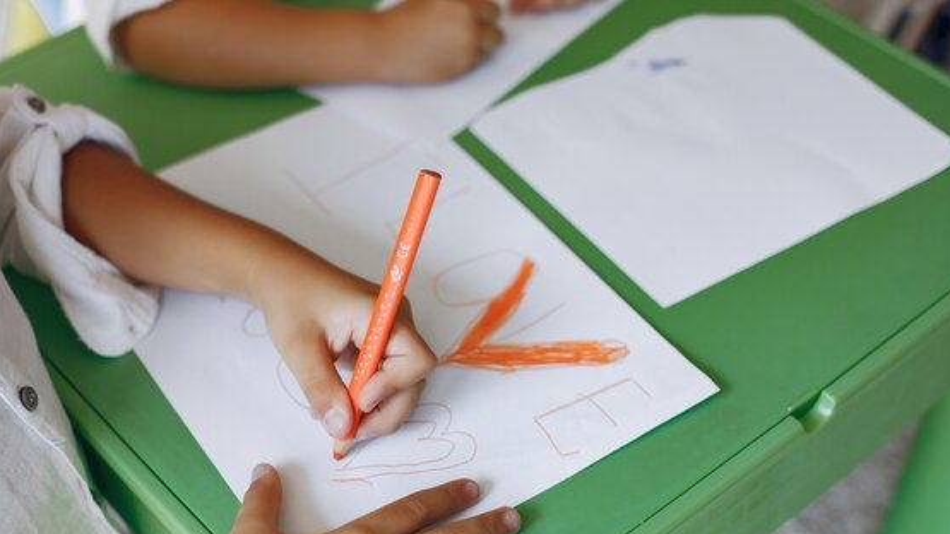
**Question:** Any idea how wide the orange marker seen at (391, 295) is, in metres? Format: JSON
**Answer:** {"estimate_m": 0.01}

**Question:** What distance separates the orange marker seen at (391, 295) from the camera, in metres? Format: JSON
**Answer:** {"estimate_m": 0.74}

